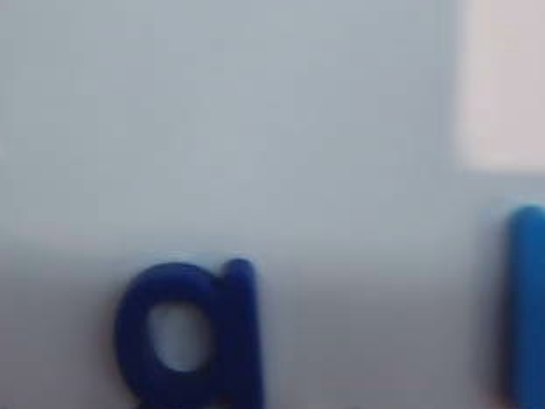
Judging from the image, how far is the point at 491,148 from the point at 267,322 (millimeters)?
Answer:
45 millimeters
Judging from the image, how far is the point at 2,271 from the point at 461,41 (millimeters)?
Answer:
82 millimeters
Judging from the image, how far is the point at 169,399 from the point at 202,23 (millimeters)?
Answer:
60 millimeters
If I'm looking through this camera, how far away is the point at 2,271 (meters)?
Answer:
0.131 meters
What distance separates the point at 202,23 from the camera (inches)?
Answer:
4.8 inches
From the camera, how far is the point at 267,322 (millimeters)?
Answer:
133 millimeters
